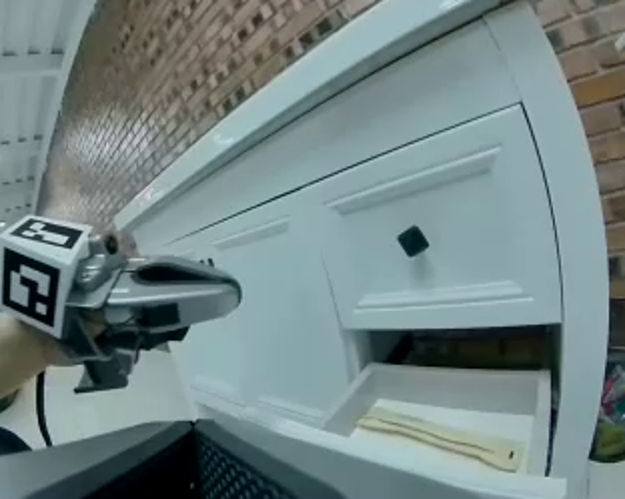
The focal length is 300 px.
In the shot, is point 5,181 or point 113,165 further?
point 5,181

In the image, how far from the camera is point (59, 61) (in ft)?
6.27

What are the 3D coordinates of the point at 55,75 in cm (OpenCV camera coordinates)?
(-219.0, -174.2, 191.7)

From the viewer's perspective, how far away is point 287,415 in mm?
602

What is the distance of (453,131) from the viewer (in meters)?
0.34

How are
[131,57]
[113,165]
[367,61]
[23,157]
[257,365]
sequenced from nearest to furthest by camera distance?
[367,61]
[257,365]
[131,57]
[113,165]
[23,157]

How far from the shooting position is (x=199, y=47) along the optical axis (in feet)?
3.59

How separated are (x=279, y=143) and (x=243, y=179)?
9.9 cm

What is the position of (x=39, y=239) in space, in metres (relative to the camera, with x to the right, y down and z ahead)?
(-0.195, -0.012, 0.160)

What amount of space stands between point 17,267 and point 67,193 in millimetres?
3582

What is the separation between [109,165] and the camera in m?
1.80

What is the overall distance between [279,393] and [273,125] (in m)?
0.51

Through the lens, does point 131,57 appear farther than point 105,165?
No

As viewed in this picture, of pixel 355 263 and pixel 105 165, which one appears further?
pixel 105 165

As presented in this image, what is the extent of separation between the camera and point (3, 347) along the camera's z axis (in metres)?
0.15

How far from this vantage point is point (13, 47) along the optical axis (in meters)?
1.50

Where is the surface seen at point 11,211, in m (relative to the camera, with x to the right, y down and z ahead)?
(-4.314, -0.699, 2.969)

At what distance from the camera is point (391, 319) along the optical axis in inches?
16.83

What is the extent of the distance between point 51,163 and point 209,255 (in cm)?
401.3

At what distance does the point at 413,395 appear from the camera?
1.480 feet

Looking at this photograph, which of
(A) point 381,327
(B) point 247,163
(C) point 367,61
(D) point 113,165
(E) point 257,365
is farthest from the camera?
(D) point 113,165

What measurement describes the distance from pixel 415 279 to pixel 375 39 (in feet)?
0.93

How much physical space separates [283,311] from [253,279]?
85mm
